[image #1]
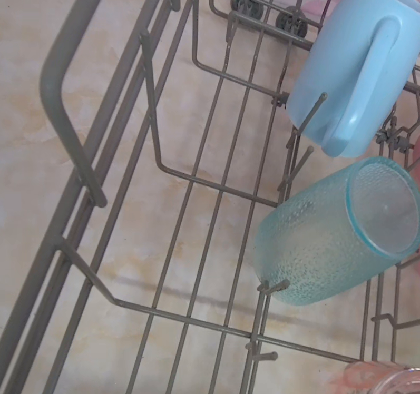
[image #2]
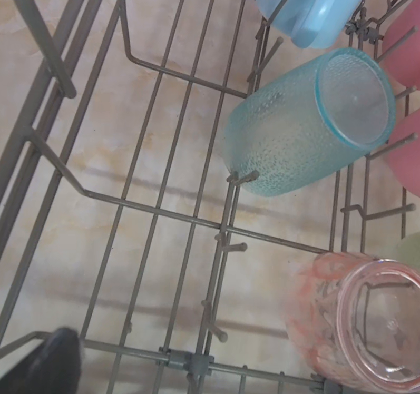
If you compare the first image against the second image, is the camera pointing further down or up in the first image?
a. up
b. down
a. up

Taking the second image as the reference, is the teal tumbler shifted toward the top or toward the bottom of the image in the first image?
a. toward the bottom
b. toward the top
a. toward the bottom

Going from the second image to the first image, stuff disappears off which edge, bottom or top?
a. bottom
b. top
a. bottom

